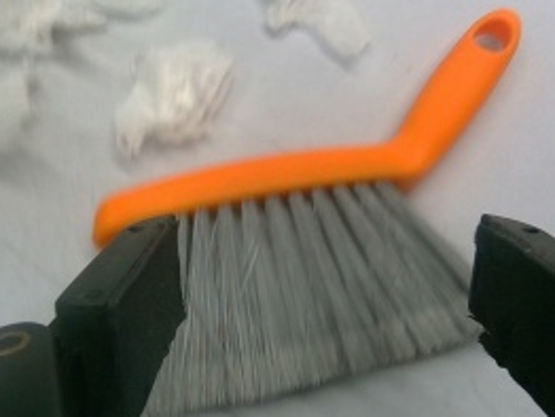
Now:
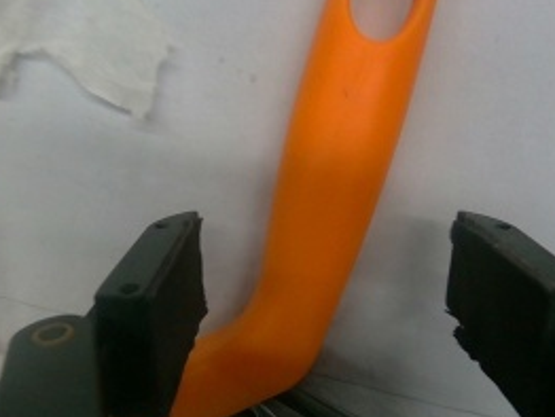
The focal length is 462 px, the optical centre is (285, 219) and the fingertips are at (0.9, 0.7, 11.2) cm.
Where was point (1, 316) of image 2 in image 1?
[223, 120]
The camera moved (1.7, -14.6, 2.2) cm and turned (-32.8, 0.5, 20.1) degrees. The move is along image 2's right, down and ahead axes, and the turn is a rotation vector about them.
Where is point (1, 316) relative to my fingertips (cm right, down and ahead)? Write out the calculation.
Same point in image 1: (223, 120)
Lens distortion: small
With the camera's turn undone = (223, 120) rotated by (32.8, -0.5, -20.1) degrees = (98, -188)
Disparity in y = -188 - 316 = -504 px
Pixels from centre = -188 - 219 = -407 px
Depth = (focal length * move down - pixels from centre * move ahead) / disparity = (462 * (-14.6) - (-407) * 2.2) / (-504) = (-6745.2 - (-895.4)) / (-504) = -5849.8 / (-504) = 11.6 cm
Right of the camera = (x - centre x) * depth / focal length = (1 - 285) * 11.6 / 462 = -7.1 cm
Down from the camera = (y - centre y) * depth / focal length = (316 - 219) * 11.6 / 462 = 2.4 cm
Offset = (right, down, depth) - fingertips = (-7.1, 2.4, 11.6) - (0.9, 0.7, 11.2) = (-8.0, 1.7, 0.4) cm
Between the fingers? no
